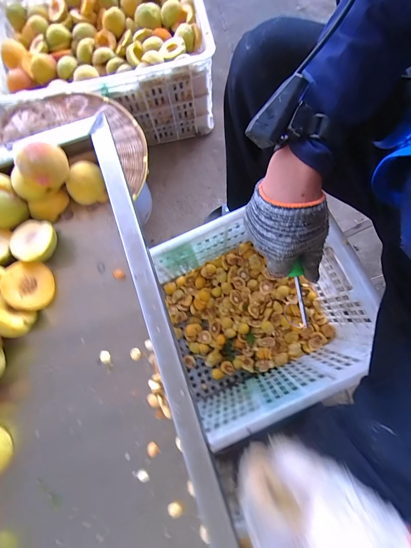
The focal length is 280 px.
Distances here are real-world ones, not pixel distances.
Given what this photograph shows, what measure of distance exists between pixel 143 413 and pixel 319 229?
1.029ft

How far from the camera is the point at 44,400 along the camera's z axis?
38.0 cm

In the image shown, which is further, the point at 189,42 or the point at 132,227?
the point at 189,42

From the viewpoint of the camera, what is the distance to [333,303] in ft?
2.139

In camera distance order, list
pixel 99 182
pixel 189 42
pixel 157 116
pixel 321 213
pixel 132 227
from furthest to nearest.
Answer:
pixel 157 116 > pixel 189 42 > pixel 99 182 > pixel 132 227 > pixel 321 213

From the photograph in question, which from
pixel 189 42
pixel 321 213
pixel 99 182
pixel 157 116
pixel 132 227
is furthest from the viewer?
pixel 157 116

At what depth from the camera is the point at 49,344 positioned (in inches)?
15.52

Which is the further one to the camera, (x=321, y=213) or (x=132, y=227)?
(x=132, y=227)

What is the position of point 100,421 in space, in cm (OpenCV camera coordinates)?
(-13.5, 18.8, 37.3)

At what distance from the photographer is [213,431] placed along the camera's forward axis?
51.1 centimetres

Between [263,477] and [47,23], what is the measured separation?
3.340ft

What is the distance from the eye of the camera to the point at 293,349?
2.359 ft

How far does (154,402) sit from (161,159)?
0.721 metres

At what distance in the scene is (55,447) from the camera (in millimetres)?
370

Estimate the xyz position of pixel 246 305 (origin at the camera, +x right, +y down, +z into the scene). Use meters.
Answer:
(0.105, 0.078, 0.730)

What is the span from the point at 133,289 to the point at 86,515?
0.275 m

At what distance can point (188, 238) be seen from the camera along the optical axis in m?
0.531

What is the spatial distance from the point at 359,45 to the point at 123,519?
58.5 centimetres

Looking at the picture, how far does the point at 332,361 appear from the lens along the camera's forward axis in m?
0.584

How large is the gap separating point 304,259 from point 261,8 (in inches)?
46.57

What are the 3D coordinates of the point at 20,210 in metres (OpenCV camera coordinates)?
(-0.262, -0.091, 0.386)

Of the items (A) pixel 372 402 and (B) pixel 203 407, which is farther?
(B) pixel 203 407

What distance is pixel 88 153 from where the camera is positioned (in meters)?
0.406
